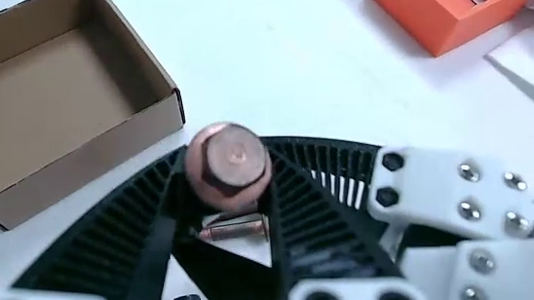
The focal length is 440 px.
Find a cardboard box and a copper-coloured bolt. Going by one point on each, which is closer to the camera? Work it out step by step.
Cardboard box: at (45, 91), depth ≈ 37.3 cm
Copper-coloured bolt: at (227, 158), depth ≈ 10.9 cm
Depths: 10.9 < 37.3
Closer: copper-coloured bolt
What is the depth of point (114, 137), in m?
0.31
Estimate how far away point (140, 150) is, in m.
0.34
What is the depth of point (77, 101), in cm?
36.6
